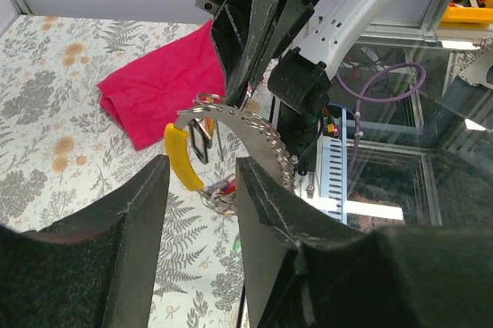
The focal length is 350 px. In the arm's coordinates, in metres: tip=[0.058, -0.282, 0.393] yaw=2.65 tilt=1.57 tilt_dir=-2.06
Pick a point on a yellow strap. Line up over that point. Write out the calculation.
Yellow strap: at (175, 138)
Where the gripper would land: (227, 323)
Error right in the picture ≈ -0.020 m
Error up in the picture ≈ 0.050 m
Picture right, in the arm's axes = (cos(yaw), sin(yaw)) = (cos(2.65), sin(2.65)) = (-0.882, 0.472)
Picture up, in the arm's axes = (-sin(yaw), cos(yaw)) = (-0.472, -0.882)
Move = error right × picture right + error up × picture up = -0.020 × (-0.882, 0.472) + 0.050 × (-0.472, -0.882) = (-0.006, -0.054) m
New position = tip + move = (0.058, -0.282) + (-0.006, -0.054) = (0.052, -0.336) m
Distance to move = √((-0.006)² + (-0.054)²) = 0.054 m
Lined up already (within 0.02 m)? 0.054 ≥ 0.02, so no
